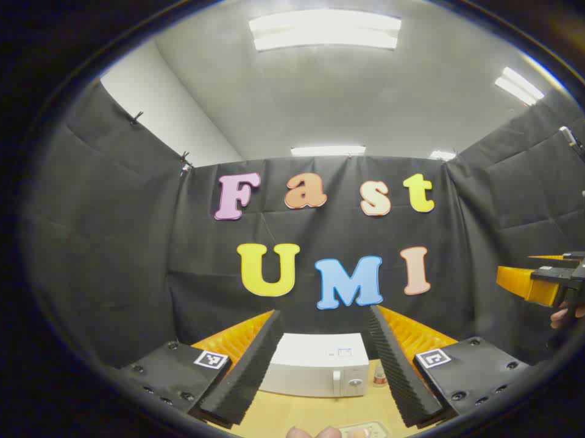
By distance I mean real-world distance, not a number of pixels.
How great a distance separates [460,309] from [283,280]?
1075 mm

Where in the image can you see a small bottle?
(379, 376)

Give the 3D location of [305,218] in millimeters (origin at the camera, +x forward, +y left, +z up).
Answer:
(1096, -73, 2)

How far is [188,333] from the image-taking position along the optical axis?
0.870 metres

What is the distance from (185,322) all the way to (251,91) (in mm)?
2745

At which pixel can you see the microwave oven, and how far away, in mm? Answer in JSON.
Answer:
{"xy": [314, 365], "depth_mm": 472}

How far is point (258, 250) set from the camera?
3.441ft

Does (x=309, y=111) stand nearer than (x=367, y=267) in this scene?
No

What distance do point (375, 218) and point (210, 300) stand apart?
3.619ft

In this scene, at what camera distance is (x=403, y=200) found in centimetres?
105.2

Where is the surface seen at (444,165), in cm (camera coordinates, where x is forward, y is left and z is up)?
(105.6, -109.9, 46.5)

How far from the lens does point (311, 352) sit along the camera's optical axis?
1.896 ft

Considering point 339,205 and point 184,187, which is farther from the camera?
point 184,187

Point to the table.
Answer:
(300, 413)

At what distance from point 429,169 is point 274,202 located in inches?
43.53

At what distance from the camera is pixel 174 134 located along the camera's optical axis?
1.768m

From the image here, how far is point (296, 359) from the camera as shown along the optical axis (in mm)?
525

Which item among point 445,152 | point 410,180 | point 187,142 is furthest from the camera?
point 445,152

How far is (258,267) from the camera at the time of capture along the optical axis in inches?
40.01

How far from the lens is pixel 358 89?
5.663ft
